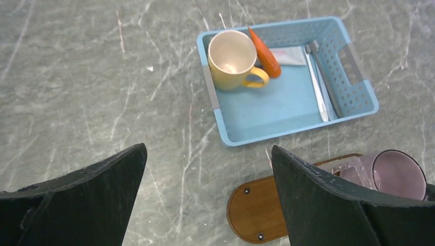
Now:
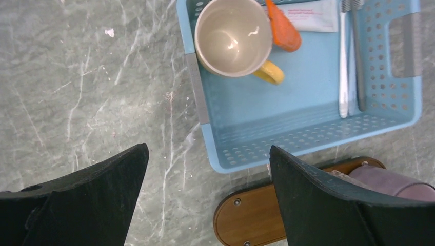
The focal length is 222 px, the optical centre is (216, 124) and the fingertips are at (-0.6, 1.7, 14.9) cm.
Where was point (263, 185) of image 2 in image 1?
[269, 177]
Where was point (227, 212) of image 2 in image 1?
[239, 200]
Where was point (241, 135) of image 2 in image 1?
[246, 137]
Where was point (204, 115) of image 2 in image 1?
[215, 103]
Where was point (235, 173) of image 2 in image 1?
[243, 171]
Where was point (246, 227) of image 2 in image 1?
[258, 216]
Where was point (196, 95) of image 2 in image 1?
[209, 90]
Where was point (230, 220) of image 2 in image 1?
[242, 209]
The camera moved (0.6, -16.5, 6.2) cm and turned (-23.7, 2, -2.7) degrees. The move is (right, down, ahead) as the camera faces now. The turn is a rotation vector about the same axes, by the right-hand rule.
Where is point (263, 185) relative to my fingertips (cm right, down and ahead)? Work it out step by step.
Same point in image 1: (269, 177)
Lens distortion: small
Without the rotation = (269, 177) rotated by (23.7, -2, 2.7) degrees = (260, 86)
Parallax in y = 86 - 185 = -99 px
Pixels from centre = 86 - 124 = -38 px
Depth = (focal length * move down - pixels from centre * move ahead) / parallax = (222 * (-16.5) - (-38) * 6.2) / (-99) = (-3663 - (-235.6)) / (-99) = -3427.4 / (-99) = 34.6 cm
Right of the camera = (x - centre x) * depth / focal length = (263 - 216) * 34.6 / 222 = 7.3 cm
Down from the camera = (y - centre y) * depth / focal length = (185 - 124) * 34.6 / 222 = 9.5 cm
From the fingertips = (right, down, depth) - fingertips = (7.3, 9.5, 34.6) - (-0.6, 1.7, 14.9) = (7.9, 7.8, 19.7) cm
Between the fingers? no
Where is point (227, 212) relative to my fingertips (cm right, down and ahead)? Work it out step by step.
Same point in image 1: (239, 200)
Lens distortion: small
Without the rotation = (239, 200) rotated by (23.7, -2, 2.7) degrees = (229, 106)
Parallax in y = 106 - 212 = -106 px
Pixels from centre = 106 - 124 = -18 px
Depth = (focal length * move down - pixels from centre * move ahead) / parallax = (222 * (-16.5) - (-18) * 6.2) / (-106) = (-3663 - (-111.6)) / (-106) = -3551.4 / (-106) = 33.5 cm
Right of the camera = (x - centre x) * depth / focal length = (227 - 216) * 33.5 / 222 = 1.7 cm
Down from the camera = (y - centre y) * depth / focal length = (212 - 124) * 33.5 / 222 = 13.3 cm
From the fingertips = (right, down, depth) - fingertips = (1.7, 13.3, 33.5) - (-0.6, 1.7, 14.9) = (2.3, 11.6, 18.6) cm
Between the fingers? no
